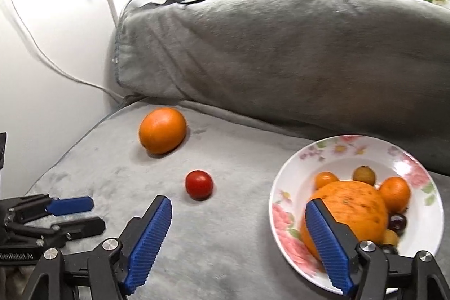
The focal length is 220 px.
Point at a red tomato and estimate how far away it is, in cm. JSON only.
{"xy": [198, 181], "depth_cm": 23.6}
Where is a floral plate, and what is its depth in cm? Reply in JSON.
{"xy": [338, 154], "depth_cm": 23.3}
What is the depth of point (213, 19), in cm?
25.0
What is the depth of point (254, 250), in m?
0.189
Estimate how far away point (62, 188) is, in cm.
28.5
